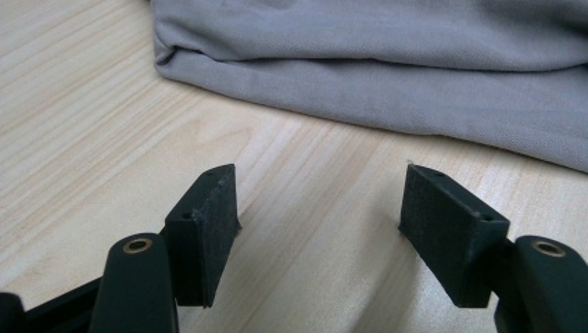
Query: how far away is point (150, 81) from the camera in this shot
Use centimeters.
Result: 14.5 cm.
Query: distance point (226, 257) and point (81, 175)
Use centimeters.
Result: 7.8 cm.
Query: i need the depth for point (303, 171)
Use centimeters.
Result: 11.9 cm.
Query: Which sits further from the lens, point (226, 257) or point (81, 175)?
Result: Point (81, 175).
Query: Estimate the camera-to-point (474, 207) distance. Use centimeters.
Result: 6.3 cm.
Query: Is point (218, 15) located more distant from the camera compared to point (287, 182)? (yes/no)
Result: Yes.
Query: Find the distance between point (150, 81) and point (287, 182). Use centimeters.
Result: 8.7 cm.
